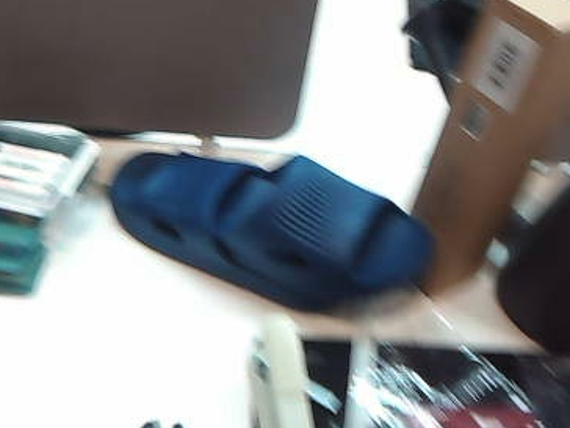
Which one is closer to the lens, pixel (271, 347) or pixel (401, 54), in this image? pixel (271, 347)
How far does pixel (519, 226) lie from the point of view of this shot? 0.705 meters
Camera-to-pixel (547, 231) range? 0.648 meters
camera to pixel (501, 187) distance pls 0.607 meters
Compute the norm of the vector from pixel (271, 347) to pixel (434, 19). 0.336 meters
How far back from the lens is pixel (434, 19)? 0.663 meters
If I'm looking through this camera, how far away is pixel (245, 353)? 0.625 meters
